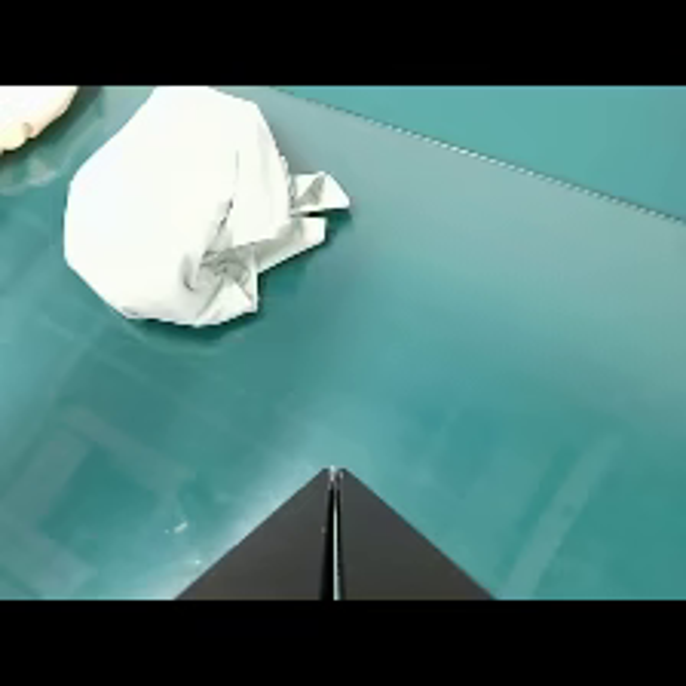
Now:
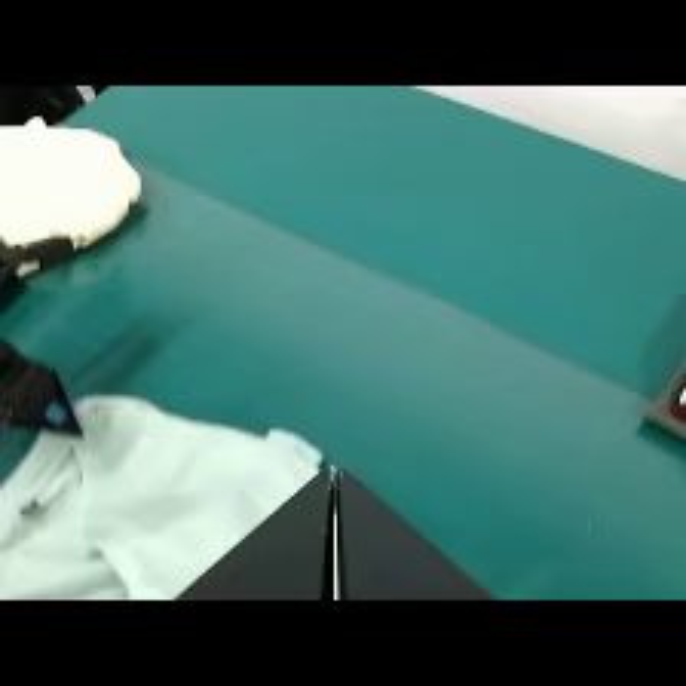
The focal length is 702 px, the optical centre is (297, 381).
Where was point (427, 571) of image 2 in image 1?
on the gripper
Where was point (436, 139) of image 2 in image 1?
out of view
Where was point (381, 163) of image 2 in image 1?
out of view
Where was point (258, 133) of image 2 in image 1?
out of view
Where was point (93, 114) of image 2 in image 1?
out of view
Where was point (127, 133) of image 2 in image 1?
out of view
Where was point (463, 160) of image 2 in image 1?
out of view
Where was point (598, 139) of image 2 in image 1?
out of view
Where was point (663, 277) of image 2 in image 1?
out of view
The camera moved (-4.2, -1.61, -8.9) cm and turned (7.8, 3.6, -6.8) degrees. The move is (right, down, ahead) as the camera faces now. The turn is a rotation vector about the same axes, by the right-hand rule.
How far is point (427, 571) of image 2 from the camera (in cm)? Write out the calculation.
In image 1: it moves with the camera, so can't triangulate
Estimated depth ≈ 11.2 cm
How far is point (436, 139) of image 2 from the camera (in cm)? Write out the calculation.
In image 1: out of view, so can't triangulate
Estimated depth ≈ 90.3 cm
